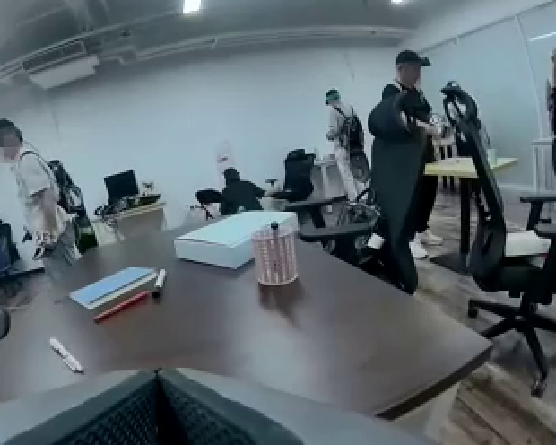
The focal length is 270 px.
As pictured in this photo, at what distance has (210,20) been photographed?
3467 millimetres

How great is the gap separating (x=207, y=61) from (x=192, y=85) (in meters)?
0.46

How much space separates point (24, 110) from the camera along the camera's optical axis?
2.81 m

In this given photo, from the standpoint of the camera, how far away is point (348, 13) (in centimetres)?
424.6

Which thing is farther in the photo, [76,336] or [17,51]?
[17,51]

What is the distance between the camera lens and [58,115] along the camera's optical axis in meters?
3.07

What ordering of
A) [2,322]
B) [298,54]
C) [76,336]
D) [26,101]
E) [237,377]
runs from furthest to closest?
[298,54], [26,101], [76,336], [237,377], [2,322]

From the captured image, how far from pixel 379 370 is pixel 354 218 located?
1.03 m

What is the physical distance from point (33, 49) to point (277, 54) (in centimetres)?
380.7

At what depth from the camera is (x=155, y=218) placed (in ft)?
11.91

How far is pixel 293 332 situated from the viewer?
403 millimetres

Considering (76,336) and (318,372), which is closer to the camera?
(318,372)

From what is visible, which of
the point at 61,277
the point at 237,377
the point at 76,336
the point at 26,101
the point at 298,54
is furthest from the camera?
the point at 298,54

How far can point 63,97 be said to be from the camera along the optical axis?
120.86 inches

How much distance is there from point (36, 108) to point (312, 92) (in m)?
4.53

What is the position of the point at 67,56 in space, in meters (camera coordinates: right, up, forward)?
(-2.450, 2.253, 2.443)

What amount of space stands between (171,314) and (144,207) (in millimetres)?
2862

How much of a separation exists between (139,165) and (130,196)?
2.271 feet

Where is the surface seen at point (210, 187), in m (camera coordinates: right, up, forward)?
(-0.998, 0.547, 4.097)

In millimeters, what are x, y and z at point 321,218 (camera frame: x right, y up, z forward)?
(240, 25, 1572)

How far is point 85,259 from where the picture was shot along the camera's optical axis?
0.94m

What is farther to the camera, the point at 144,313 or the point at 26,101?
the point at 26,101

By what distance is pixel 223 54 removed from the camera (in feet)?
12.93
